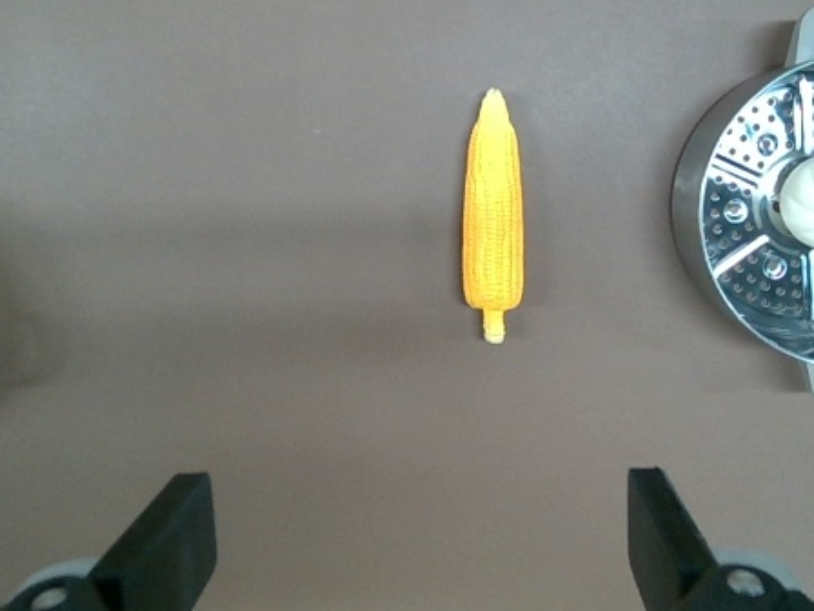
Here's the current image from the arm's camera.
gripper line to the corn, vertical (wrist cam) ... up 17 mm
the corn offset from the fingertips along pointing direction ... 397 mm
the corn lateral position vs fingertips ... right 32 mm
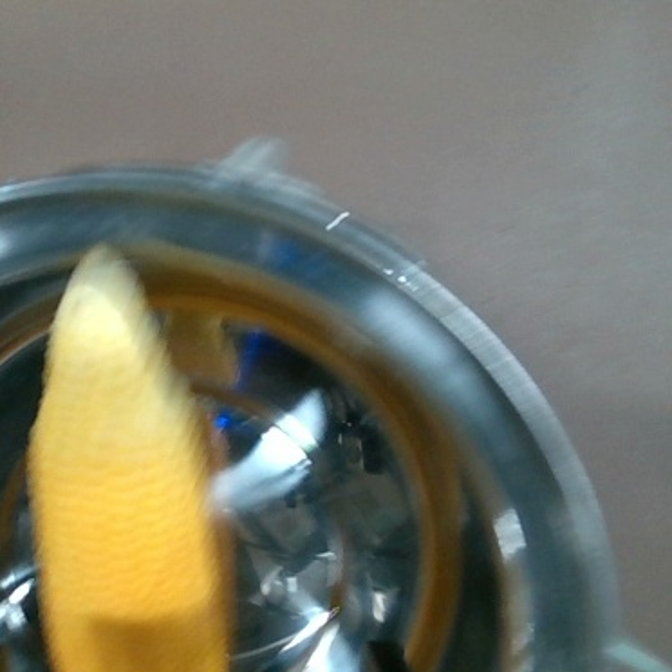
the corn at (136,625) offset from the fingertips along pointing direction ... 23 mm
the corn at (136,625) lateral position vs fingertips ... left 16 mm
